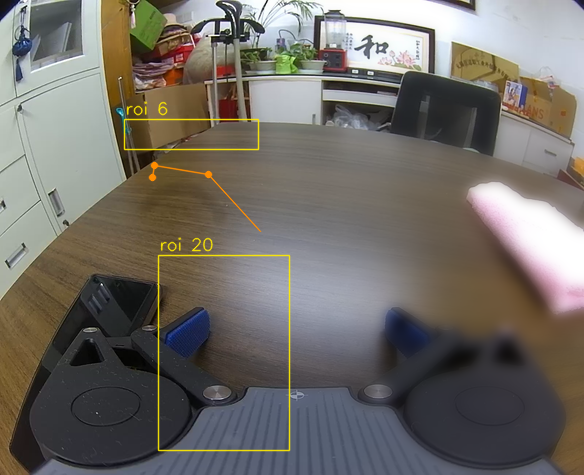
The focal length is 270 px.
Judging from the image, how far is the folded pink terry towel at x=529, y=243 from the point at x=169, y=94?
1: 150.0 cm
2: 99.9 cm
1
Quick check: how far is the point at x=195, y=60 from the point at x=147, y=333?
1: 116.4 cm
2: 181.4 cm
2
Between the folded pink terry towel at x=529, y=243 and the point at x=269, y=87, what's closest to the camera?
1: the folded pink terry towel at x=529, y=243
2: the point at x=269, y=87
1
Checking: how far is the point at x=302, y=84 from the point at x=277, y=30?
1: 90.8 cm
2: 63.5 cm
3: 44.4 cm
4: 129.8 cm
2
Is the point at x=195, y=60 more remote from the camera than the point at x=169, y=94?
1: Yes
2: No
1
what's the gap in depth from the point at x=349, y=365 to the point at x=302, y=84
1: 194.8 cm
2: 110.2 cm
2
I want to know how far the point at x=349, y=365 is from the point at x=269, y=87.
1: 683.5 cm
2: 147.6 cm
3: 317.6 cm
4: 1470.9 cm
2
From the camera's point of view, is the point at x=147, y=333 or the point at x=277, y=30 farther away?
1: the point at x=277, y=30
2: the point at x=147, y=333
1
